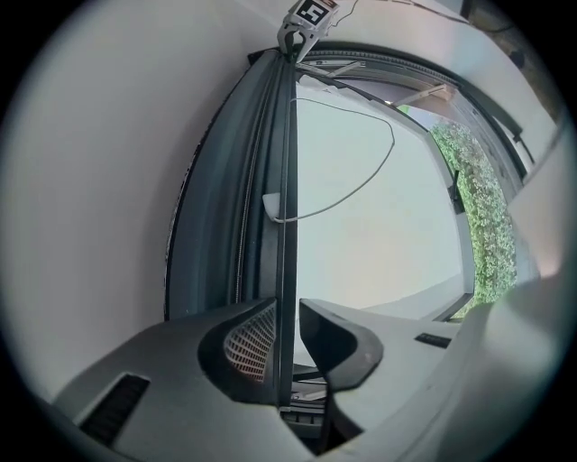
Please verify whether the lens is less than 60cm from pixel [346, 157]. yes
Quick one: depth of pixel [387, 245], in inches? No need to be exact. 10
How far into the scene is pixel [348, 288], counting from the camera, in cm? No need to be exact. 22
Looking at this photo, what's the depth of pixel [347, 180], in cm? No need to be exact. 27
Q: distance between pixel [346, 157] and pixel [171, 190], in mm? 360
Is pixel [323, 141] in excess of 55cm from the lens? no
